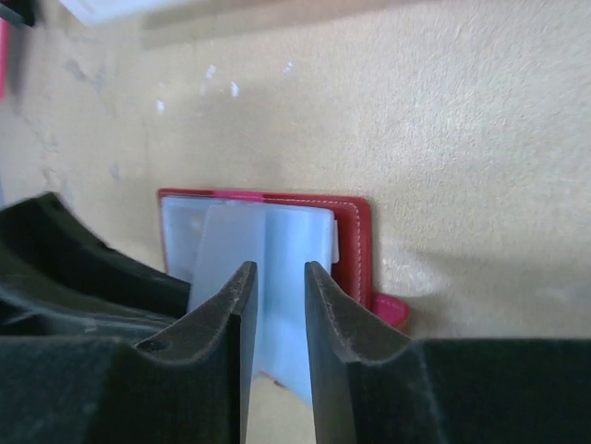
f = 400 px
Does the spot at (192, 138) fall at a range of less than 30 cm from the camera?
yes

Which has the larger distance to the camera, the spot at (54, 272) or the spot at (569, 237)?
the spot at (54, 272)

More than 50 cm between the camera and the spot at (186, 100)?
no

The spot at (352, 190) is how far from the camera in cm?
17.3 cm

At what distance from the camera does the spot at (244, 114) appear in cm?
20.7 cm

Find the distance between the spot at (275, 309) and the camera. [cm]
20.6 cm

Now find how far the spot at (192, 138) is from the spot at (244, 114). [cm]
4.7 cm

